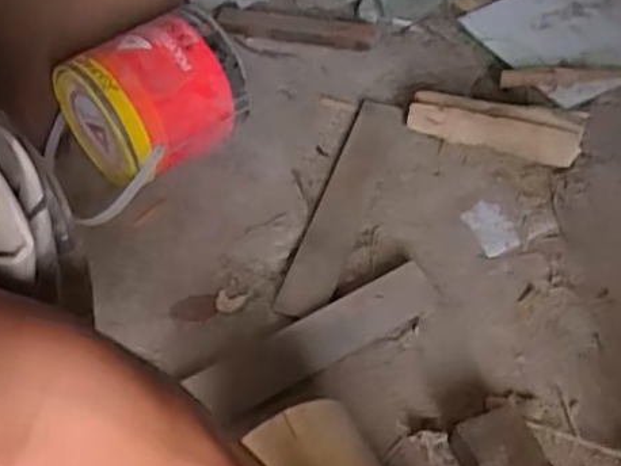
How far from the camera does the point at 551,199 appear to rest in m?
0.879

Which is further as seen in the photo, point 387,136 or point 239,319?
point 387,136

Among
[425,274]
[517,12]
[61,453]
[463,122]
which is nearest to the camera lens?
[61,453]

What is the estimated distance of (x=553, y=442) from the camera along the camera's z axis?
0.683 metres

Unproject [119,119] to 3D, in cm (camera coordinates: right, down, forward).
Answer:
(-18.8, -11.2, 75.8)

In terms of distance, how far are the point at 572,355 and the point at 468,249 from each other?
0.510ft

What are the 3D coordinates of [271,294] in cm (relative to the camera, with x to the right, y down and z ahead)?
(-3.9, 6.3, 78.3)

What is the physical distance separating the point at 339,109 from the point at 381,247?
8.62 inches

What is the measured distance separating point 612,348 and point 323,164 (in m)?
0.382

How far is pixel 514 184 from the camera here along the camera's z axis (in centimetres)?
89.3

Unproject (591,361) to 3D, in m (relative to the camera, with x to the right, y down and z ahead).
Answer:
(0.274, 0.125, 0.747)

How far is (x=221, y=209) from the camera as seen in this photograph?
2.868ft

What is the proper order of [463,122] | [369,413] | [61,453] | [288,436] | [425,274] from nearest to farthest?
[61,453]
[288,436]
[369,413]
[425,274]
[463,122]

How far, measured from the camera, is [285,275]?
31.44 inches

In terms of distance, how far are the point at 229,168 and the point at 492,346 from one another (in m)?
0.375

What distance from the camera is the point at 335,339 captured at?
2.411 feet

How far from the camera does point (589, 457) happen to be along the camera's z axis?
2.220ft

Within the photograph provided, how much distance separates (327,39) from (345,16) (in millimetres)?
87

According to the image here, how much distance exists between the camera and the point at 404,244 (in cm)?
82.4

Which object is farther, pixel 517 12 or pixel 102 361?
pixel 517 12

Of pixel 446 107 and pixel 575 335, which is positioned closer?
pixel 575 335

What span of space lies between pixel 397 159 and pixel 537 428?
36.4cm

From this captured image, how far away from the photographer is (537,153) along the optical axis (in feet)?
2.949
